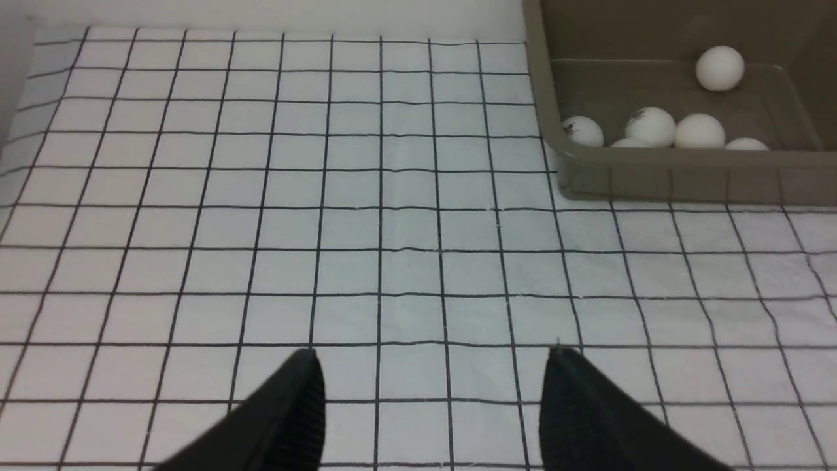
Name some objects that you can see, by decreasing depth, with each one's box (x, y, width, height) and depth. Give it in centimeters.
- brown box: [523, 0, 314, 205], 57.5 cm
- white ball: [696, 46, 49, 46], 53.1 cm
- white ball: [562, 116, 42, 31], 50.2 cm
- white ball: [625, 107, 51, 40], 49.3 cm
- white ball: [674, 114, 51, 34], 48.4 cm
- white ball: [725, 137, 45, 13], 47.8 cm

